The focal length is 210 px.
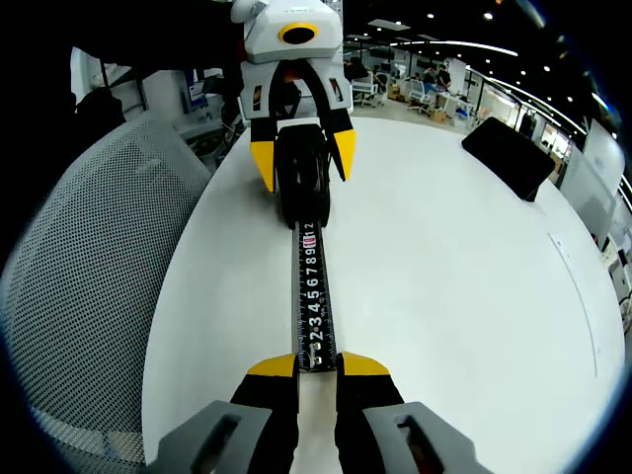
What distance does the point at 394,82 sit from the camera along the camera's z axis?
3.136 m

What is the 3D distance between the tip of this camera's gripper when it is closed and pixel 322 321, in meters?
0.017

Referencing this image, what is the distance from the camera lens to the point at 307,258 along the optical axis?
167 millimetres

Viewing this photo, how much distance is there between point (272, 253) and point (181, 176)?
0.656 feet

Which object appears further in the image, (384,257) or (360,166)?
(360,166)

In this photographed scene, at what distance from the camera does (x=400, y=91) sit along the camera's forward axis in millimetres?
3252

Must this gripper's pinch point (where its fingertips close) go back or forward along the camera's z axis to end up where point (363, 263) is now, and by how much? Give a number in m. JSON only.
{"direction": "forward", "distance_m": 0.048}

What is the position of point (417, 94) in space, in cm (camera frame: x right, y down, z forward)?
(206.2, -323.7, 302.8)

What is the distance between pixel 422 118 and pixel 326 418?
4244 mm

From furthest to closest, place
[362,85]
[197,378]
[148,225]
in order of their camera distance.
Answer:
[362,85]
[148,225]
[197,378]

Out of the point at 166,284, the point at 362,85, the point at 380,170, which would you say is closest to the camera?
the point at 166,284

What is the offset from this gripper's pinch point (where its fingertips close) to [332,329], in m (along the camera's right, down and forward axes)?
(0.006, -0.012, 0.003)

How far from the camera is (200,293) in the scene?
0.158 meters

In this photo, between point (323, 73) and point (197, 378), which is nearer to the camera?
point (197, 378)

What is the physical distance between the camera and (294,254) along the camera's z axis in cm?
17.6

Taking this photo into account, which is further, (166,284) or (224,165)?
(224,165)

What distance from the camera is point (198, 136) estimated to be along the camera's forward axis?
0.921 meters

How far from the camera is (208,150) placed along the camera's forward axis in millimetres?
1260

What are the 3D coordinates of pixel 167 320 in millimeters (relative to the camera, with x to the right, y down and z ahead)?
(-129, 59, 141)

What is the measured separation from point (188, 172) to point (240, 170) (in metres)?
0.084

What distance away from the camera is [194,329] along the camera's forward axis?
0.452 feet

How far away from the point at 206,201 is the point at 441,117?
4.446 meters

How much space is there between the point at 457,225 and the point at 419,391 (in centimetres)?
18.3

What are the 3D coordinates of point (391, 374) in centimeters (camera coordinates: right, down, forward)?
(5.0, 8.3, 11.7)

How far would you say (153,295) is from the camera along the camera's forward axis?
178mm

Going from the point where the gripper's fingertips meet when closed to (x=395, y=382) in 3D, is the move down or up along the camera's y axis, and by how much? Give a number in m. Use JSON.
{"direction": "down", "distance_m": 0.026}

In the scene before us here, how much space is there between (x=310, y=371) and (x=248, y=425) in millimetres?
75
